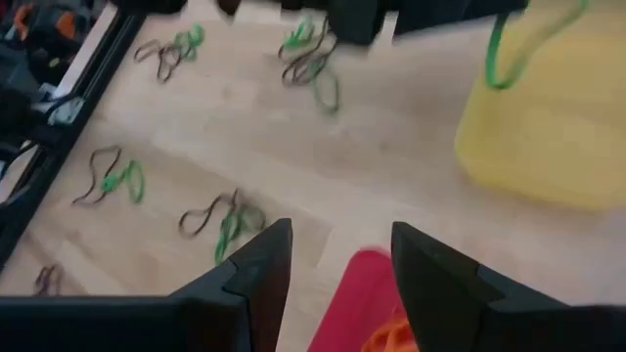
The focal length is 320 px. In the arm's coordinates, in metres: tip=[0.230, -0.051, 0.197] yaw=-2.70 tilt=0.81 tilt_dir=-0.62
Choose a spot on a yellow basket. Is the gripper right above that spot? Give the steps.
Yellow basket: at (542, 131)
Going straight down, the gripper lands at: (430, 263)
Offset right in the image ≈ 0.107 m
Offset up in the image ≈ 0.111 m
Image right, in the arm's axes = (cos(yaw), sin(yaw)) = (cos(-2.70), sin(-2.70)) = (-0.904, -0.427)
Image up, in the arm's axes = (-sin(yaw), cos(yaw)) = (0.427, -0.904)
Move = offset right * image right + offset up * image up = 0.107 * (-0.904, -0.427) + 0.111 * (0.427, -0.904) = (-0.049, -0.146) m
Target = tip + move = (0.230, -0.051) + (-0.049, -0.146) = (0.181, -0.197) m
Distance to move = sqrt((-0.049)^2 + (-0.146)^2) = 0.154 m
Lined up (within 0.02 m)? 0.154 >= 0.02, so no
